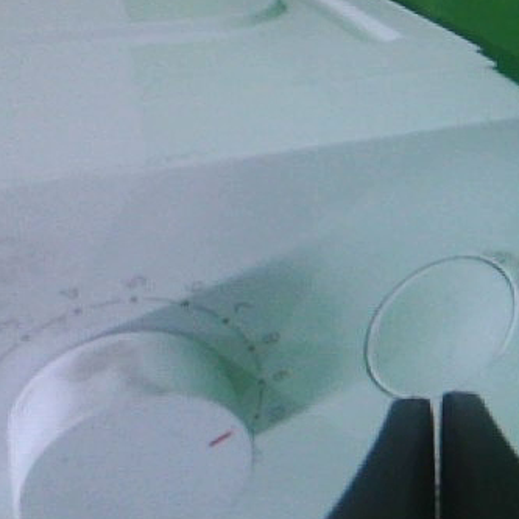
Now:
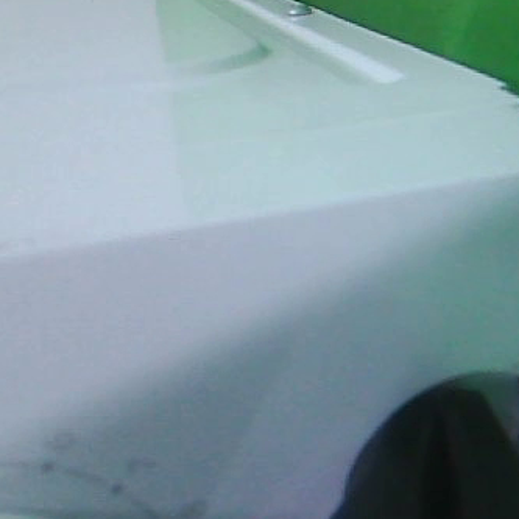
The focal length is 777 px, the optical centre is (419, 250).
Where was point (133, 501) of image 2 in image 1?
[234, 333]
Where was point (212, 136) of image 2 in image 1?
[267, 81]
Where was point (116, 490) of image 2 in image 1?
[225, 321]
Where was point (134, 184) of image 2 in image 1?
[226, 119]
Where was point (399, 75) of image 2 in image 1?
[394, 28]
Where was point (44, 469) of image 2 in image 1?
[182, 305]
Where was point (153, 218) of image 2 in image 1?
[252, 146]
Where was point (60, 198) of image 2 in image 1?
[179, 128]
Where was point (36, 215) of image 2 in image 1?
[170, 141]
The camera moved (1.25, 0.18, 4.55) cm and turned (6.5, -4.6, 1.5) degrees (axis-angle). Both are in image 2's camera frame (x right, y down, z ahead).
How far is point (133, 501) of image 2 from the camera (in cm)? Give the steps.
In image 1: (234, 333)
Lens distortion: small
Corrected for the turn = (234, 333) rotated by (-6.5, 4.6, -1.5) degrees = (299, 426)
Shift in x = 299 - 133 = 166 px
Pixels from centre = 299 - 419 = -120 px
Depth = (focal length · move right - pixels from centre · move ahead) / shift = (777 · 1.25 - (-120) · 4.55) / 166 = (971.25 - (-546)) / 166 = 1517.25 / 166 = 9.1 cm
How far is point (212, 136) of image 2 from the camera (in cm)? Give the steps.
In image 1: (267, 81)
Lens distortion: small
Corrected for the turn = (267, 81) rotated by (-6.5, 4.6, -1.5) degrees = (330, 176)
Shift in x = 330 - 212 = 118 px
Pixels from centre = 330 - 419 = -89 px
Depth = (focal length · move right - pixels from centre · move ahead) / shift = (777 · 1.25 - (-89) · 4.55) / 118 = (971.25 - (-404.95)) / 118 = 1376.2 / 118 = 11.7 cm
